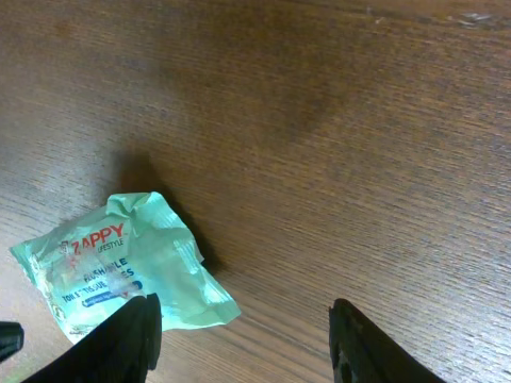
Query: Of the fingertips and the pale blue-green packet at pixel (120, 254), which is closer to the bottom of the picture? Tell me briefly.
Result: The fingertips are closer to the bottom edge than the pale blue-green packet at pixel (120, 254).
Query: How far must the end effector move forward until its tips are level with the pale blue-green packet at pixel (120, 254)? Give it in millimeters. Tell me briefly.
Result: 61 mm in the pointing direction.
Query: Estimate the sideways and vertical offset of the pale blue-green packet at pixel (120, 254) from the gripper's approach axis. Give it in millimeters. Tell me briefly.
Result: Go 54 mm left and 23 mm down.
